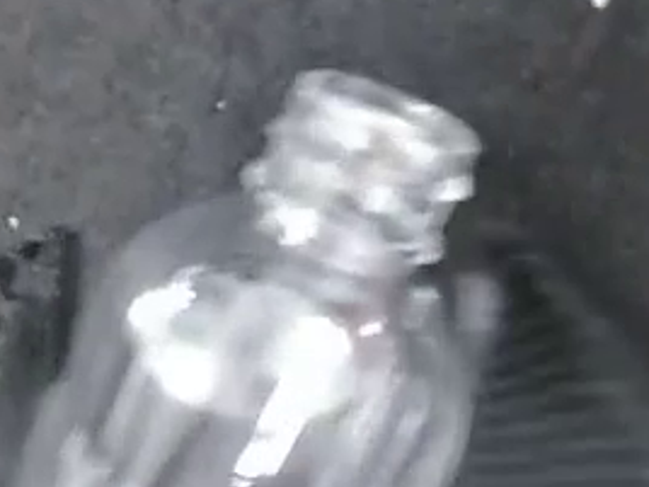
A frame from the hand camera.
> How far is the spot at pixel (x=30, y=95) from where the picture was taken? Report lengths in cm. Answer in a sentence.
Relative to the camera, the spot at pixel (x=30, y=95) sits at a depth of 14.1 centimetres.
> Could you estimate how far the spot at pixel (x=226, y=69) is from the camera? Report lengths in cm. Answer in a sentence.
In camera coordinates, the spot at pixel (x=226, y=69) has a depth of 13.4 centimetres.
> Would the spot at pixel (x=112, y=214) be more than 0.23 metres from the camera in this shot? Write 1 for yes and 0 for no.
0
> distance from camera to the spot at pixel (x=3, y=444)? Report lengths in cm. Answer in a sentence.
From where the picture was taken, the spot at pixel (x=3, y=444) is about 10.3 centimetres away.
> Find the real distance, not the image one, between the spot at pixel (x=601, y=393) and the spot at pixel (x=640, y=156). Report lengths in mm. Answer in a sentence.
In the real scene, the spot at pixel (x=601, y=393) and the spot at pixel (x=640, y=156) are separated by 33 millimetres, point to point.
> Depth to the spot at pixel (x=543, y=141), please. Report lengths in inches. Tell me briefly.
The depth of the spot at pixel (x=543, y=141) is 5.0 inches.
